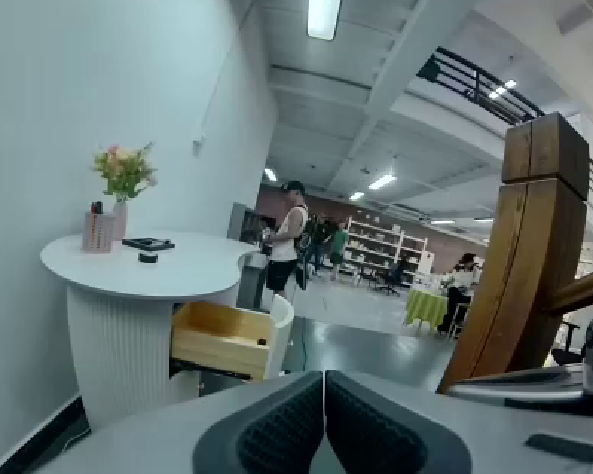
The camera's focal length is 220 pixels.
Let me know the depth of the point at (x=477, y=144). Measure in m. Approximately 2.189 meters.
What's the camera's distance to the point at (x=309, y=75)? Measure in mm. Approximately 2292 millimeters.
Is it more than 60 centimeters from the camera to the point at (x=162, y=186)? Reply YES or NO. YES.
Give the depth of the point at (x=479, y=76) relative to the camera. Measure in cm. Approximately 209.5 centimeters.
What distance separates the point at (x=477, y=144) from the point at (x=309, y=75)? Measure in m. Approximately 2.182 meters.
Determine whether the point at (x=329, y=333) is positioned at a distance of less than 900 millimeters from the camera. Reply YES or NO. NO.
